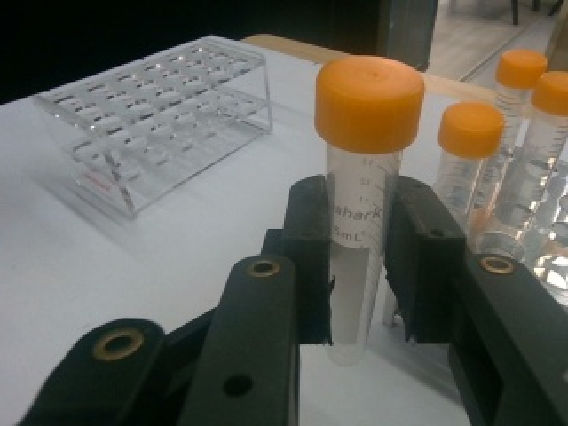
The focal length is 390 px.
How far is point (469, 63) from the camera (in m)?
2.349
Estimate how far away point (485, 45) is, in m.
2.595
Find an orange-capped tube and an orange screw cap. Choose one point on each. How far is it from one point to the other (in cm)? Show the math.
Orange-capped tube: at (370, 87), depth ≈ 6.6 cm
Orange screw cap: at (473, 123), depth ≈ 12.8 cm
Offset in the image plane ≈ 4.2 cm
Depth offset = 12.8 − 6.6 = 6.2 cm
Total distance = √(offset in the image plane² + depth offset²) = √(4.2² + 6.2²) = 7.5 cm
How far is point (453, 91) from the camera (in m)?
0.486
